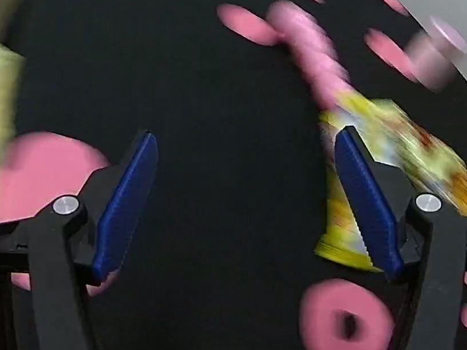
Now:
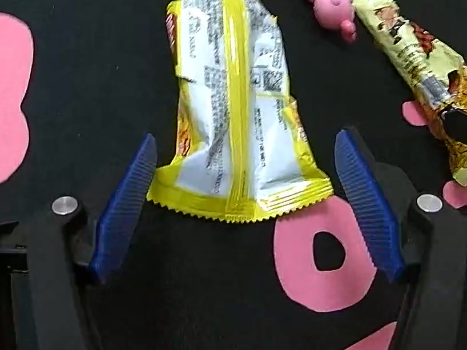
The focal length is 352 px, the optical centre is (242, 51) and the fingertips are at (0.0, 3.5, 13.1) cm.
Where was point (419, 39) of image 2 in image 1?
[421, 139]
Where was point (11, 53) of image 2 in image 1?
[71, 176]
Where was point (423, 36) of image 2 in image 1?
[425, 136]
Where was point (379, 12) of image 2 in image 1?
[386, 118]
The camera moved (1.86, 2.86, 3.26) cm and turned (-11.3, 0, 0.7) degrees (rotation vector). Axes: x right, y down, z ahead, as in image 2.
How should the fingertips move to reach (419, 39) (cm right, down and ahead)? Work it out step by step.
Same point in image 1: (421, 139)
Lens distortion: too large to triangulate
Estimated depth ≈ 23.0 cm
Right of the camera ≈ 12.7 cm
Down from the camera ≈ -0.8 cm
Offset = (right, down, depth) − fingertips = (12.7, -0.8, 23.0) − (0.0, 3.5, 13.1) = (12.7, -4.3, 9.9) cm
Between the fingers? no
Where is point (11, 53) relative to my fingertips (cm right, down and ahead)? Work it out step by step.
Same point in image 1: (71, 176)
Lens distortion: too large to triangulate
Estimated depth ≈ 14.0 cm
Right of the camera ≈ -10.9 cm
Down from the camera ≈ 0.1 cm
Offset = (right, down, depth) − fingertips = (-10.9, 0.1, 14.0) − (0.0, 3.5, 13.1) = (-10.9, -3.4, 0.9) cm
Between the fingers? no
